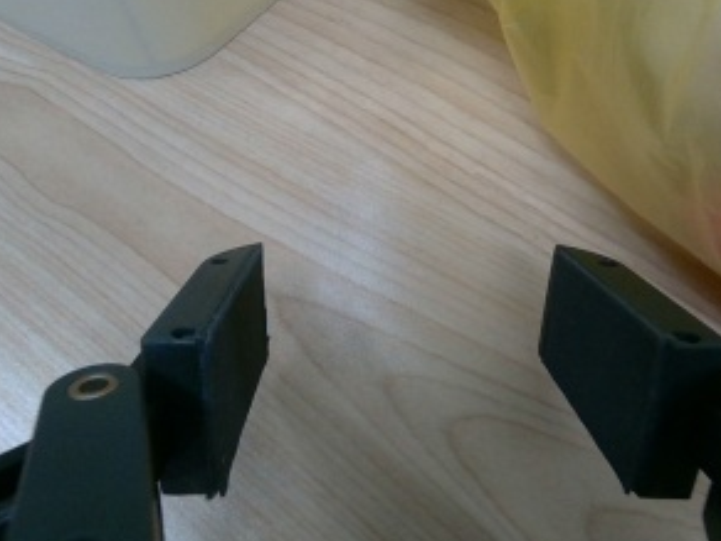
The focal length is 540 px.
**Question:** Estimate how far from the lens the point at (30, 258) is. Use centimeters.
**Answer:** 13.1 cm

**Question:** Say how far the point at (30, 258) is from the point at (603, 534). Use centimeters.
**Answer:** 14.0 cm

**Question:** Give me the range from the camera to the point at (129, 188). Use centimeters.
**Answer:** 13.9 cm

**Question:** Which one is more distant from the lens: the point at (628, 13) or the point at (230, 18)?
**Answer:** the point at (230, 18)

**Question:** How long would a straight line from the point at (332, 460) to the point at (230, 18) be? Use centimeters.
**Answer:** 12.9 cm

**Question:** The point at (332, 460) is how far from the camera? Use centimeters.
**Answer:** 10.7 cm

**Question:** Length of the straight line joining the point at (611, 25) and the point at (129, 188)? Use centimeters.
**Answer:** 11.6 cm

